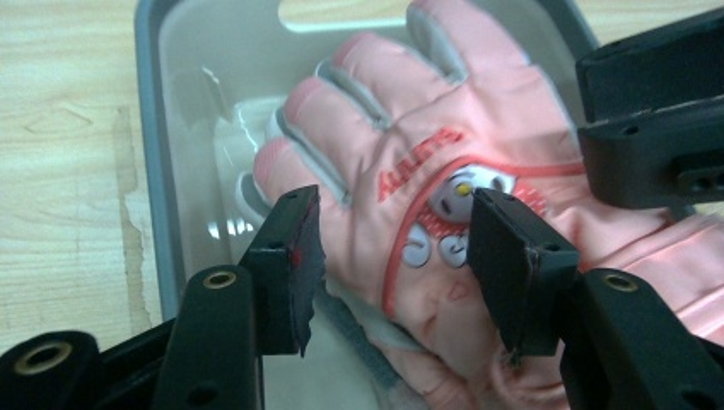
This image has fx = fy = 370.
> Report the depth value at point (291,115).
5.9 in or so.
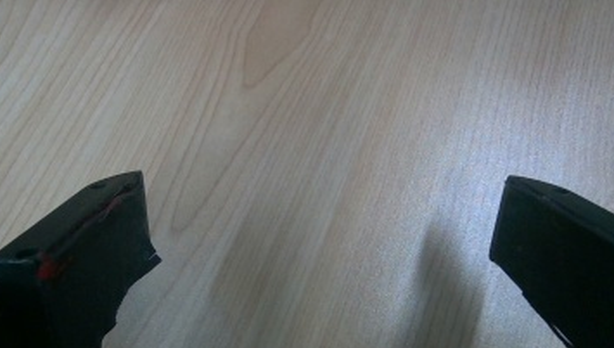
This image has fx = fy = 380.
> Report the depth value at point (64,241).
2.4 in or so.
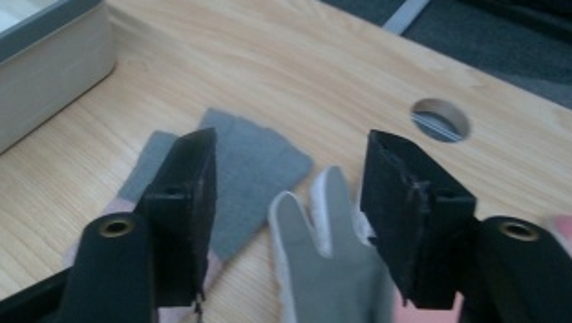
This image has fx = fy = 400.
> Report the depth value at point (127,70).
13.1 in or so.
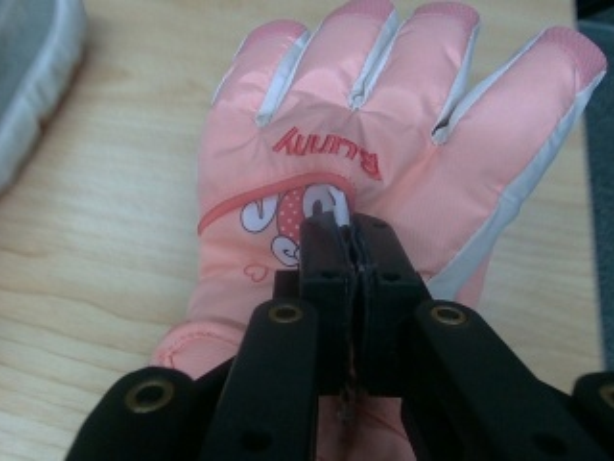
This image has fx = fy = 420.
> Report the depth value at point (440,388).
2.4 in or so.
